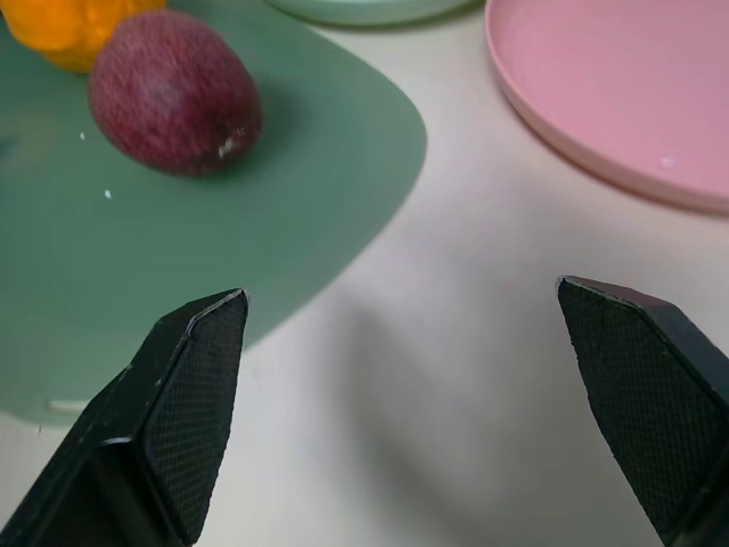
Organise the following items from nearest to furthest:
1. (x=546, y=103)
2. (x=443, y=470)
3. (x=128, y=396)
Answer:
(x=128, y=396) < (x=443, y=470) < (x=546, y=103)

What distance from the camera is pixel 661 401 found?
67 millimetres

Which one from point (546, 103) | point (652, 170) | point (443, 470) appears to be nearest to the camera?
point (443, 470)

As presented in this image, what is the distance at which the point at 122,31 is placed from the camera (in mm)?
156

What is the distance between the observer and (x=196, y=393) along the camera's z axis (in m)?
0.070

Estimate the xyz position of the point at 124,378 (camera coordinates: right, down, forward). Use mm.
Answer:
(-33, 15, 63)

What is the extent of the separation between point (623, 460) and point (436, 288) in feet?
0.299

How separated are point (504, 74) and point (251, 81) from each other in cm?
10.7

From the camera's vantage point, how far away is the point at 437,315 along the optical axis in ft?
0.516

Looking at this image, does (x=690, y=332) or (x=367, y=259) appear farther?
(x=367, y=259)

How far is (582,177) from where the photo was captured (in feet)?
0.604

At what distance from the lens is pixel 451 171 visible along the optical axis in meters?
0.190

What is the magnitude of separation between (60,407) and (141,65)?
117 millimetres

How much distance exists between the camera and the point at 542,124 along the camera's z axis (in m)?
0.190

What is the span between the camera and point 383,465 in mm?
133

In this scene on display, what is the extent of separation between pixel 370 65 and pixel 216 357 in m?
0.190

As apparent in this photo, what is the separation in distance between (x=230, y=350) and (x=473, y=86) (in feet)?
0.607

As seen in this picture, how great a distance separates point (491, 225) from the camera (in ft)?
0.574

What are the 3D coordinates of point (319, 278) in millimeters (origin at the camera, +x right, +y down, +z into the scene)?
(-14, 2, 167)

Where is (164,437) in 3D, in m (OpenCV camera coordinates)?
(-0.026, 0.022, 0.061)

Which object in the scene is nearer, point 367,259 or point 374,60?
point 367,259

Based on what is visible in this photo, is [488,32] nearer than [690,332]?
No

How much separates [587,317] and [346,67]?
0.183m
